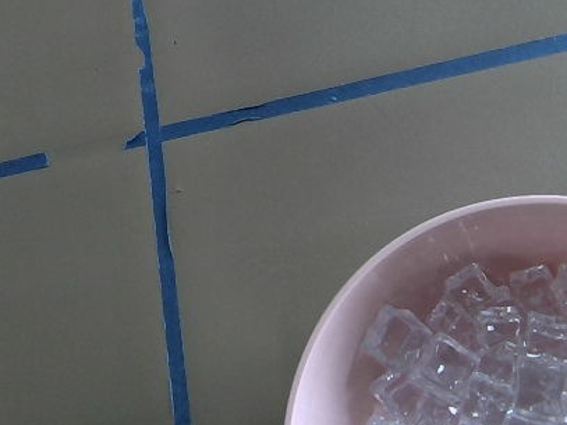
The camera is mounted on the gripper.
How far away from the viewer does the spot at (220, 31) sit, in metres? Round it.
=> Approximately 0.40 metres.
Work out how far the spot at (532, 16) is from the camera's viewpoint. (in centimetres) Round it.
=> Close to 36 centimetres.
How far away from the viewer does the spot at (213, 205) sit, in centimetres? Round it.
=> I'd estimate 38 centimetres.
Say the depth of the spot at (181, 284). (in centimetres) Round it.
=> That's 38 centimetres.
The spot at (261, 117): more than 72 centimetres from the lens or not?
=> no
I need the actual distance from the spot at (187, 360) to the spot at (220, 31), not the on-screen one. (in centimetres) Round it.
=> That's roughly 20 centimetres.
